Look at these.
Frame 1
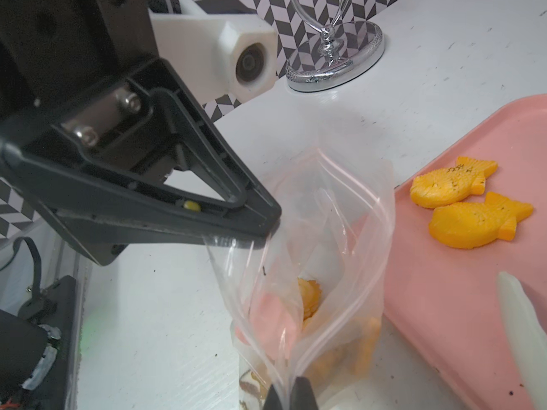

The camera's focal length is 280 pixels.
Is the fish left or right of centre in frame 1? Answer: right
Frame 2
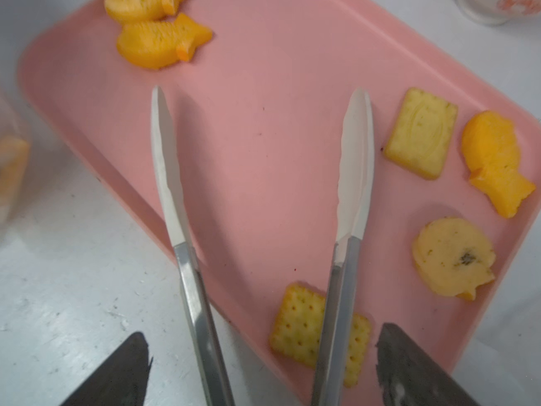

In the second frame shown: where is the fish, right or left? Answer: left
